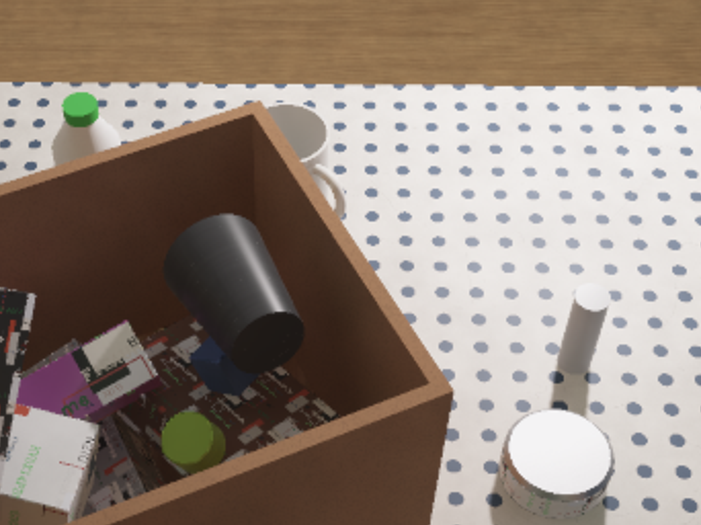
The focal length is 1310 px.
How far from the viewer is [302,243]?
3.257 ft

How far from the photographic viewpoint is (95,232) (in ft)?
3.314

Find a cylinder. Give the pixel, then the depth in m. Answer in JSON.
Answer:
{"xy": [193, 441], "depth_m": 0.885}

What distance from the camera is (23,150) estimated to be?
127.6cm

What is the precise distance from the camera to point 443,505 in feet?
3.398

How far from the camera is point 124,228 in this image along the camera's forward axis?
1.022 metres

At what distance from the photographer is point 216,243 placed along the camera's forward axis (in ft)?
2.970

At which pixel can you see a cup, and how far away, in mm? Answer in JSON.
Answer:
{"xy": [234, 292], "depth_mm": 877}
